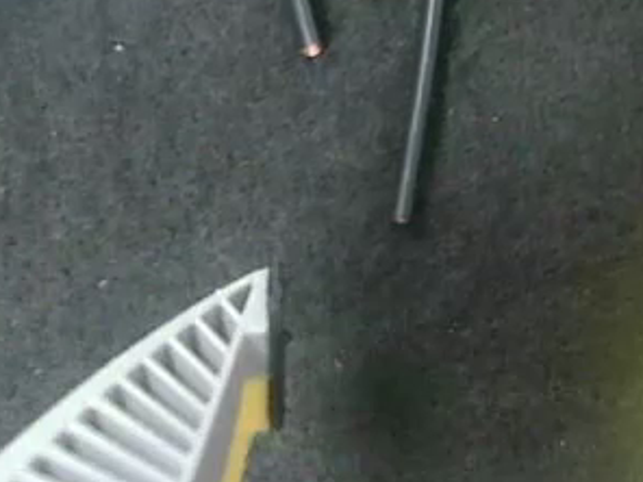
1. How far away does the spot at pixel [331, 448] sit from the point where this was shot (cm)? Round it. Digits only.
14
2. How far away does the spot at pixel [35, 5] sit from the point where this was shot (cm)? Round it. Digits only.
15
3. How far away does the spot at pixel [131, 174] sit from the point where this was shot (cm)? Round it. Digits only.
15
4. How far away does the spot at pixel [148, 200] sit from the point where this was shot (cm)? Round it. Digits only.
15
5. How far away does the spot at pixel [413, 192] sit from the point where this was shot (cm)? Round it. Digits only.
14
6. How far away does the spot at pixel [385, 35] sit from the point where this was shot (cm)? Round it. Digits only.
14
